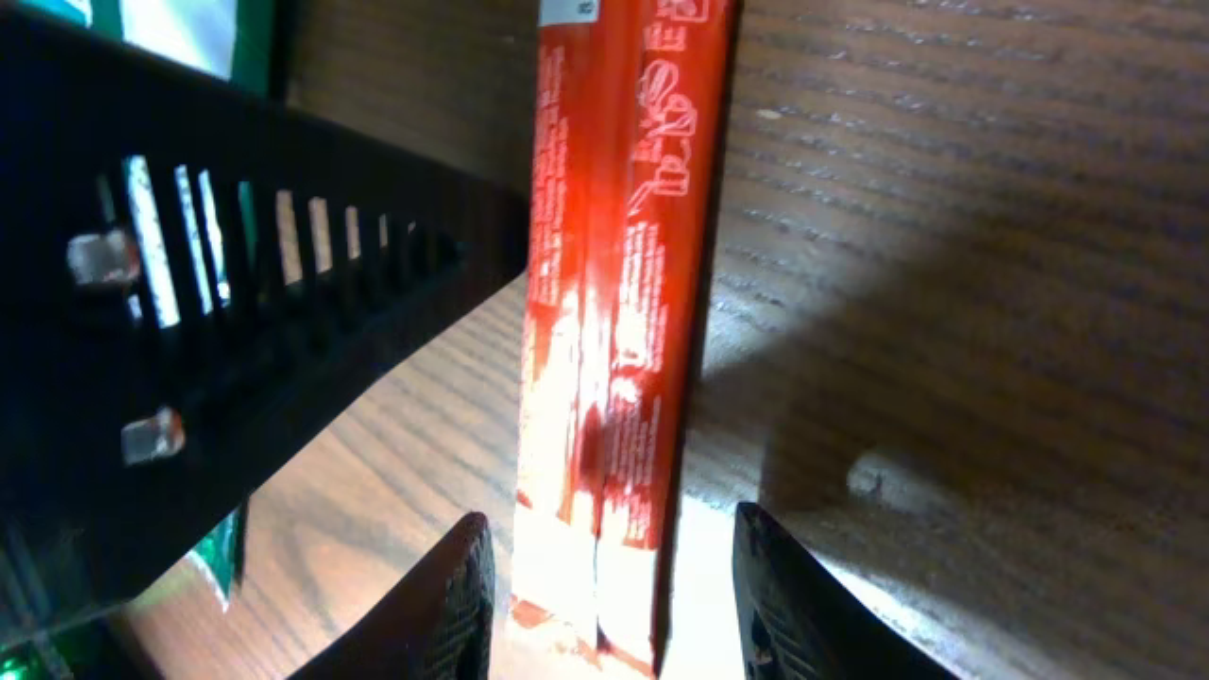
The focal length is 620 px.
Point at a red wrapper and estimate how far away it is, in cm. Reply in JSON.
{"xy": [624, 284], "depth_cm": 9.5}
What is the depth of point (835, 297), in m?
0.088
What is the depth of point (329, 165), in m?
0.075
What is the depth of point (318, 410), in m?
0.087
